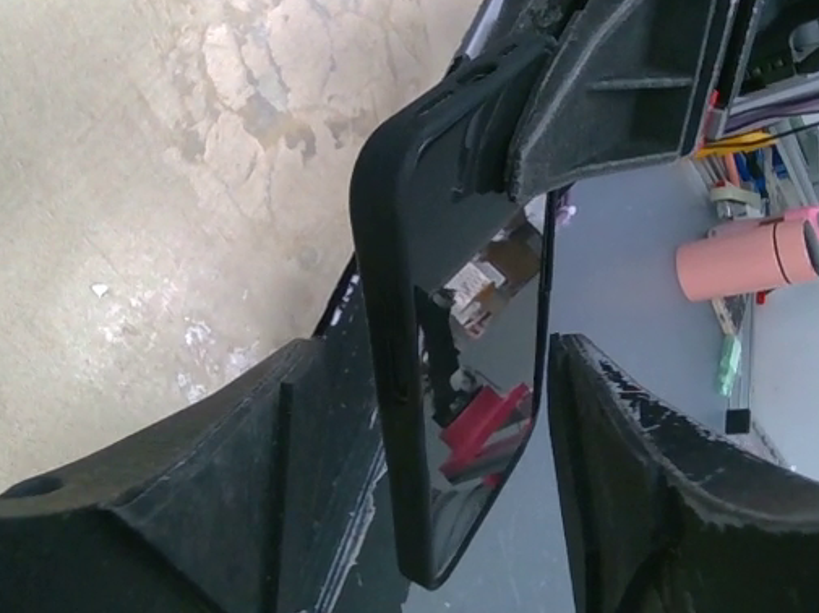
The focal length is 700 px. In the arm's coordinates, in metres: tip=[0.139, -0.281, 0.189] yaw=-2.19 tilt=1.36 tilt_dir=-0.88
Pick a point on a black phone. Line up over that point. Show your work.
Black phone: pixel (450, 242)
Where the gripper would land: (431, 351)
Gap right in the image ≈ -0.008 m (measured parallel to the ground, though from here the point appears right of the landing spot)
Gap up in the image ≈ 0.020 m
Image right, in the arm's axes = (cos(yaw), sin(yaw)) = (cos(-2.19), sin(-2.19)) = (-0.580, -0.814)
Image up, in the arm's axes = (-sin(yaw), cos(yaw)) = (0.814, -0.580)
Move = gap right × image right + gap up × image up = -0.008 × (-0.580, -0.814) + 0.020 × (0.814, -0.580) = (0.021, -0.005) m
Goal = tip + move = (0.139, -0.281) + (0.021, -0.005) = (0.160, -0.286) m
Length of the move = √(0.021² + (-0.005)²) = 0.022 m
Lined up to begin with (within 0.02 m)? 0.022 ≥ 0.02, so no
